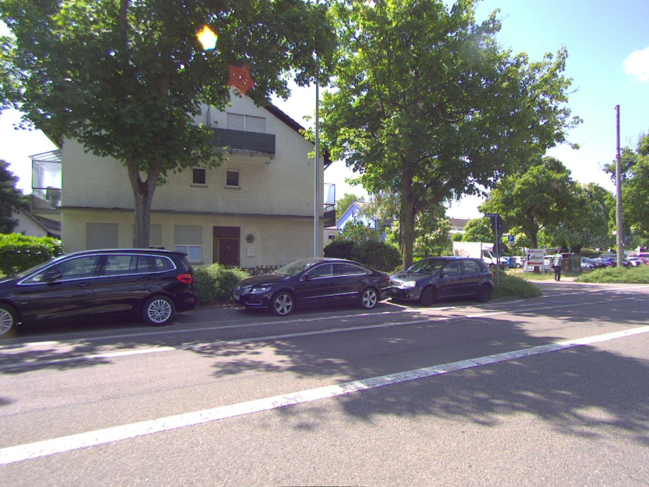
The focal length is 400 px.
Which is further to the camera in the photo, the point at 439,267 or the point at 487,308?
the point at 439,267

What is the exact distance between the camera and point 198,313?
9.97 meters

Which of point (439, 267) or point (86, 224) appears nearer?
point (439, 267)

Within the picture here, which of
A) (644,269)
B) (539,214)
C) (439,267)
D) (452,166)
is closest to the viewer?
(439,267)

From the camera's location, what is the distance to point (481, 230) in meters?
55.1

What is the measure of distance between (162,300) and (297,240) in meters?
12.6

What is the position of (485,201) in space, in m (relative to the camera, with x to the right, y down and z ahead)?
(12.90, -3.22, 32.04)

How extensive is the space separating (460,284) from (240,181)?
11810 mm

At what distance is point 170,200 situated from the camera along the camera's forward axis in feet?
61.2

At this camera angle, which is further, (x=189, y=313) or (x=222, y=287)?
(x=222, y=287)

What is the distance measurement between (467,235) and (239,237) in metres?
42.7

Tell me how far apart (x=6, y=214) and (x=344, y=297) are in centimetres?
4794

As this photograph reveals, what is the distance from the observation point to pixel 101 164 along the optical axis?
57.7ft

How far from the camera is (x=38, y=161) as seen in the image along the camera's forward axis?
19.0 metres

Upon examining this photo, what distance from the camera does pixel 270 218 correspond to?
20484 mm

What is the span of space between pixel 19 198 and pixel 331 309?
39.3 metres

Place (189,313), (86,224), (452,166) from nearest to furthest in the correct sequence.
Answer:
1. (189,313)
2. (452,166)
3. (86,224)

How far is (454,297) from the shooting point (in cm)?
1359

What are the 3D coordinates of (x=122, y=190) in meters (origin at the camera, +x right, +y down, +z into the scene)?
(-9.05, -2.30, 17.87)

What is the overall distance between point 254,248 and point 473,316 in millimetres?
12988

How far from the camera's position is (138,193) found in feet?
36.2

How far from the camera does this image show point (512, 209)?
30.3m

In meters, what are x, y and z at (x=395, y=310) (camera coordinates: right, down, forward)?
(1.89, 1.72, 10.70)
